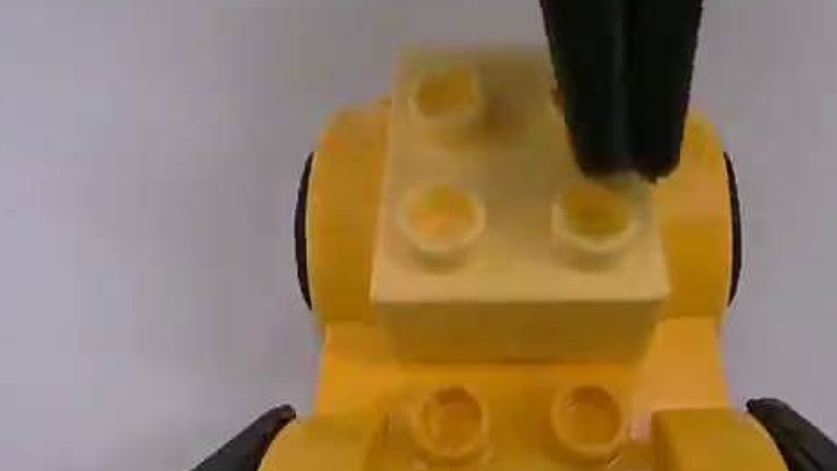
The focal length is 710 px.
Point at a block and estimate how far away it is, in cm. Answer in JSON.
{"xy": [500, 242], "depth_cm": 7.7}
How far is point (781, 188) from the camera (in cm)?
12.8
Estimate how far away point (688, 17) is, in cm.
6.5
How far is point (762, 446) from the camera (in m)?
0.08
